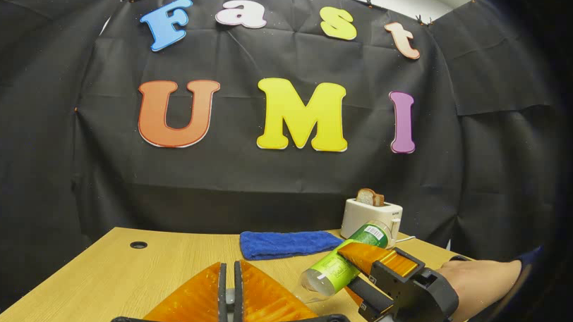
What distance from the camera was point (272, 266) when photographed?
0.501 metres

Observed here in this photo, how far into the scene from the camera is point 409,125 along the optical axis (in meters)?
0.864

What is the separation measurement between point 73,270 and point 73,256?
16.44 inches

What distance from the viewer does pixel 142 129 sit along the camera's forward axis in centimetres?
67.4

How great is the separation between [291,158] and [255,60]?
1.520ft

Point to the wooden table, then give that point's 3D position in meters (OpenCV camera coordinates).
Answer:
(115, 272), at (-0.354, 0.282, 0.326)

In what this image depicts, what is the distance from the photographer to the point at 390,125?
862mm

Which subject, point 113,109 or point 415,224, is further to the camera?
point 415,224

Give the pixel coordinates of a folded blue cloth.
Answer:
(288, 242)

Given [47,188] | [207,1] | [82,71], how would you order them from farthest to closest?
[207,1] > [82,71] > [47,188]

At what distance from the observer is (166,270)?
401mm

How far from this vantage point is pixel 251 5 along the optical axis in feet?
2.869

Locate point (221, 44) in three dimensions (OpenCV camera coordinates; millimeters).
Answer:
(-235, -566, 804)

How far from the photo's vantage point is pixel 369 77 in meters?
0.912

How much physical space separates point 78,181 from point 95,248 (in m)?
0.366

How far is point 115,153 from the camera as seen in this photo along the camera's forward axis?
63.1 cm

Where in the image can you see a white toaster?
(371,215)

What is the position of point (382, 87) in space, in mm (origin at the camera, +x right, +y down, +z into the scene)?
(458, -370, 915)

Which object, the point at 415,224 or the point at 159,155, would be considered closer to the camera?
the point at 159,155

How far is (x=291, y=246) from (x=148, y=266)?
0.380 m
